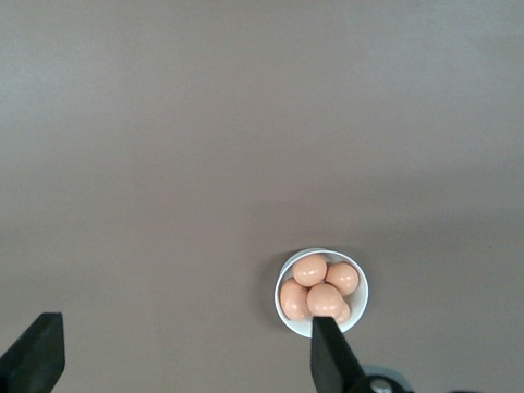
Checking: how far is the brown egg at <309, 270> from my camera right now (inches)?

Depth: 20.5 inches.

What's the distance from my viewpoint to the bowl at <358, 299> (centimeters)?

Estimated at 53.8 centimeters.

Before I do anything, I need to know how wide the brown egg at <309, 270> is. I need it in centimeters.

Around 4.4 centimeters across.

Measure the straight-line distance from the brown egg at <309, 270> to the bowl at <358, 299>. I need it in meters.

Roughly 0.081 meters in a straight line.

